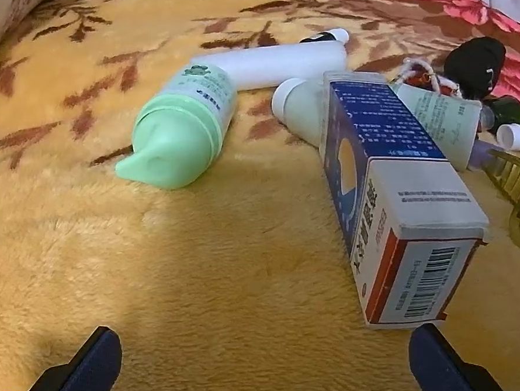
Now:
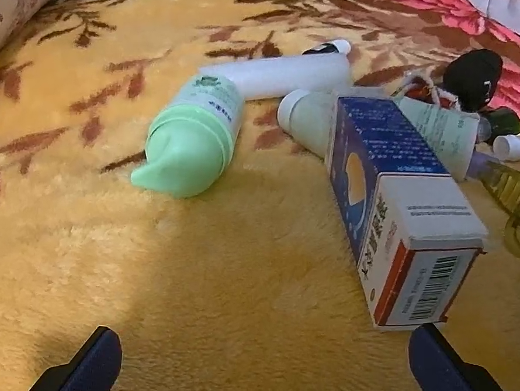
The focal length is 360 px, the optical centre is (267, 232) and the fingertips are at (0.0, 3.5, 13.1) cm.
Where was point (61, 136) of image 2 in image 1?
[52, 130]
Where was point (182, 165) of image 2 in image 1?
[168, 156]
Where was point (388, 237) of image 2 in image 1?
[378, 226]
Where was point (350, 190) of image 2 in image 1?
[342, 178]
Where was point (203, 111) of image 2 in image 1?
[191, 100]
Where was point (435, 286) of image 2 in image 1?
[431, 280]
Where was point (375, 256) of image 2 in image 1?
[367, 247]
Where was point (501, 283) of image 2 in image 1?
[503, 277]
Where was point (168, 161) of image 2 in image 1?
[154, 152]
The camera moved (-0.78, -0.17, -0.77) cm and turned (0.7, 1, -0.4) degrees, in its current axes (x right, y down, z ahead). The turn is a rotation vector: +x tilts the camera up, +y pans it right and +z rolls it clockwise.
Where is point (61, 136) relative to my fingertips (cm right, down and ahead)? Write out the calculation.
In image 1: (52, 130)
Lens distortion: too large to triangulate
Estimated depth ≈ 23.0 cm
Right of the camera ≈ -15.4 cm
Down from the camera ≈ -7.2 cm
From the fingertips = (right, down, depth) - fingertips = (-15.4, -7.2, 23.0) - (0.0, 3.5, 13.1) = (-15.4, -10.7, 9.9) cm
Between the fingers? no
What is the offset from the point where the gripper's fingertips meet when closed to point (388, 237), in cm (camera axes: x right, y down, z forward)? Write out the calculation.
In image 1: (378, 226)
Lens distortion: small
Without the rotation = (378, 226) rotated by (-0.7, -1, 0.4) degrees = (371, 231)
Shift in x = 371 - 388 = -17 px
Pixels from centre = 371 - 267 = 104 px
Depth = (focal length · move right - pixels from centre · move ahead) / shift = (360 · (-0.78) - 104 · (-0.77)) / (-17) = (-280.8 - (-80.08)) / (-17) = -200.72 / (-17) = 11.8 cm
Right of the camera = (x - centre x) · depth / focal length = (388 - 267) · 11.8 / 360 = 4.0 cm
Down from the camera = (y - centre y) · depth / focal length = (237 - 232) · 11.8 / 360 = 0.2 cm
From the fingertips = (right, down, depth) - fingertips = (4.0, 0.2, 11.8) - (0.0, 3.5, 13.1) = (4.0, -3.3, -1.3) cm
Between the fingers? no
